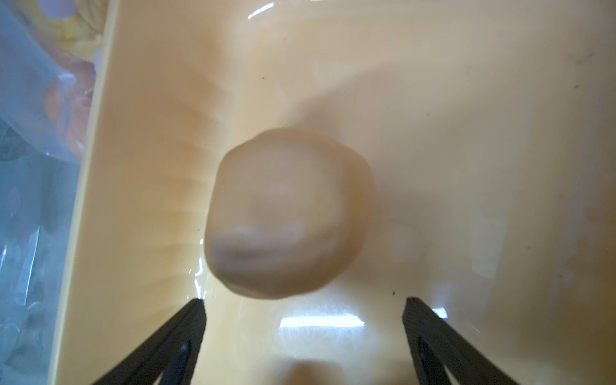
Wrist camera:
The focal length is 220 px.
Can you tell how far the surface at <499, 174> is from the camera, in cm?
Roughly 11.1 cm.
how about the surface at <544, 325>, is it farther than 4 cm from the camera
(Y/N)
Y.
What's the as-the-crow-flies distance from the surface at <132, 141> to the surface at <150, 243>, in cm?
Roughly 5.8 cm.
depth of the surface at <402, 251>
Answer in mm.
Roughly 124 mm.
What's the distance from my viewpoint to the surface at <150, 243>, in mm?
Roughly 135 mm.
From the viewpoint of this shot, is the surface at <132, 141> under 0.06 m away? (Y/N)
N.
